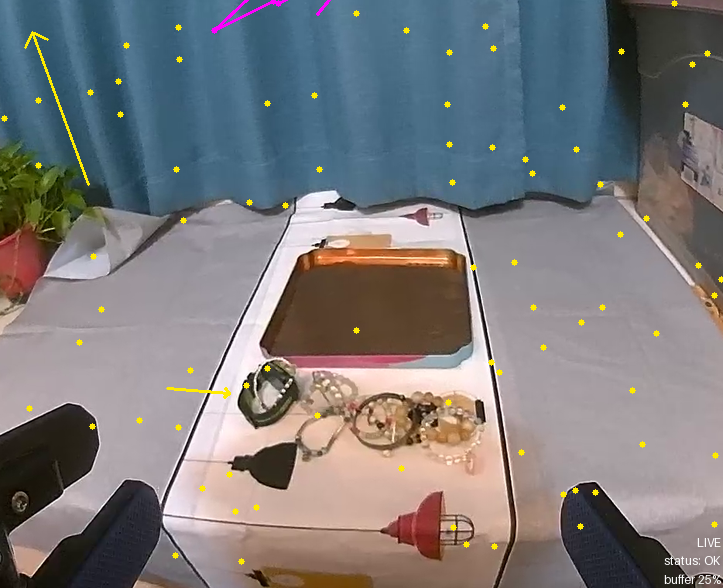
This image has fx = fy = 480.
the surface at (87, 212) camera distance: 78.7 centimetres
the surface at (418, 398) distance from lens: 47.5 centimetres
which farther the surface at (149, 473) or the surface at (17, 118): The surface at (17, 118)
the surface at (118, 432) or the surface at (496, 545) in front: The surface at (496, 545)
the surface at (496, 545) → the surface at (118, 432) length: 42.0 centimetres
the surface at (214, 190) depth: 95.6 centimetres
